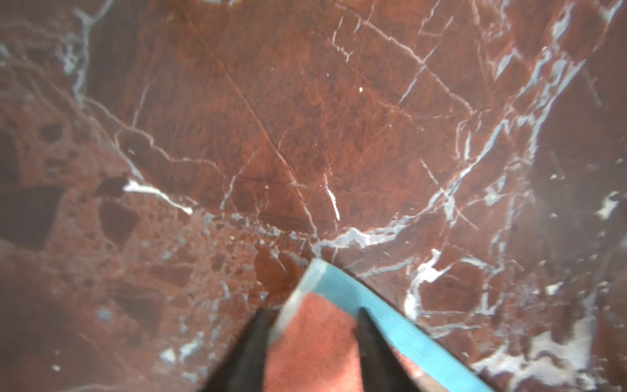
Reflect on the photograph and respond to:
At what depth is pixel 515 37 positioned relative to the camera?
4.10 inches

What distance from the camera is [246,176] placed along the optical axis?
0.306 ft

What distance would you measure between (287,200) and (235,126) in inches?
1.41

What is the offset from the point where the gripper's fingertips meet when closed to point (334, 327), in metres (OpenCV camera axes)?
(0.011, 0.004, 0.003)

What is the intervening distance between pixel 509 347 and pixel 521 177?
0.271 feet

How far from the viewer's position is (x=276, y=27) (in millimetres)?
91

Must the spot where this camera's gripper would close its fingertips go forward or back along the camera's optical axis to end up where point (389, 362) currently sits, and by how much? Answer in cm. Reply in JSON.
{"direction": "back", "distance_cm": 3.0}

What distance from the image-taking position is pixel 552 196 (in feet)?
0.367

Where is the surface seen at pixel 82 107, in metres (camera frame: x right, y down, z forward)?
(-0.088, -0.031, 0.084)

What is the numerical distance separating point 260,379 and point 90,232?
0.086m

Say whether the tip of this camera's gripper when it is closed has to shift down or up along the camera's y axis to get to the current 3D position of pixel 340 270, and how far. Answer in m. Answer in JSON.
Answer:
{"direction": "up", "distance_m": 0.019}

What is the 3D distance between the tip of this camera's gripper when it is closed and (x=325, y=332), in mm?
9

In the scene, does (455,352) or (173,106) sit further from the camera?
(455,352)

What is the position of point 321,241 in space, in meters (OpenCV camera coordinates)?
(0.004, 0.019, 0.099)

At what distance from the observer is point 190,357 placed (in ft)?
0.311

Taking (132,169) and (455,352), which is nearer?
(132,169)

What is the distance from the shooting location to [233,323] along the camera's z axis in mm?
96

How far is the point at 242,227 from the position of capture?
9.4 cm

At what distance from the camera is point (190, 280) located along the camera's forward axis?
0.093 m

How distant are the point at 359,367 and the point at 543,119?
0.142 m

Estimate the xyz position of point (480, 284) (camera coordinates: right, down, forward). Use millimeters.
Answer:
(84, 42, 110)

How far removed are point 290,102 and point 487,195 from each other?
0.103 meters

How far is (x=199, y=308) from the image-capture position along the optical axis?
94 millimetres

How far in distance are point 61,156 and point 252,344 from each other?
98mm
